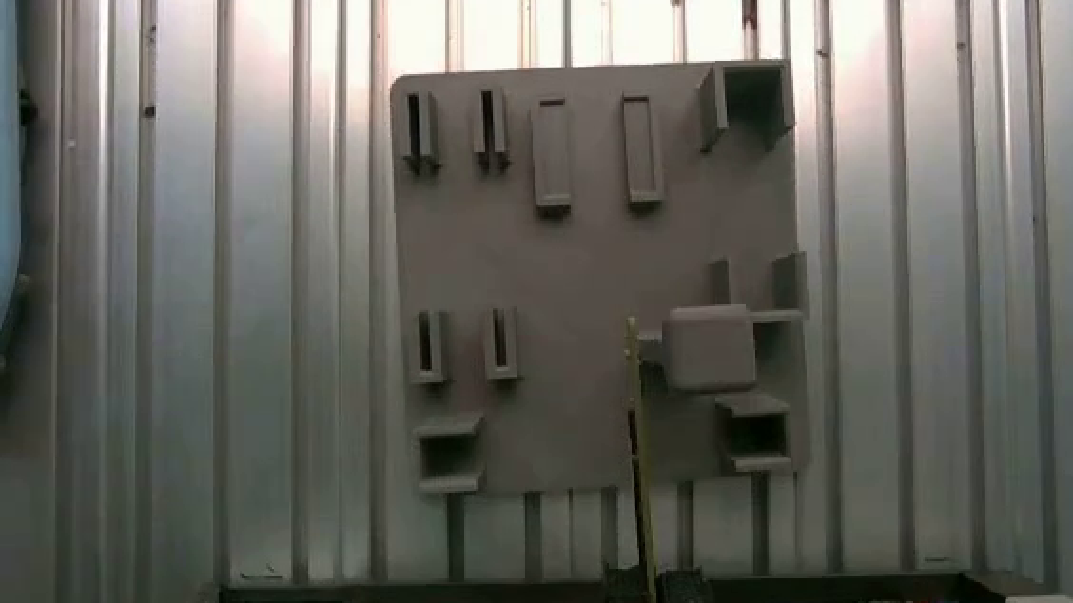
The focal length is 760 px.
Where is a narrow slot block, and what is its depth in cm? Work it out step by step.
Pixel: (640, 132)
Edges: (639, 95), (647, 207)
Span in pixels = sqrt((647 - 639)^2 + (207 - 95)^2) = 112 px
Actual span: about 5.8 cm
Depth = focal length * actual span / span in pixels = 760 * 5.8 / 112 = 39.4 cm
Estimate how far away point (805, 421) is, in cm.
39.4
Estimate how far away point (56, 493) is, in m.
0.378
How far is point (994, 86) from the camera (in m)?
0.413
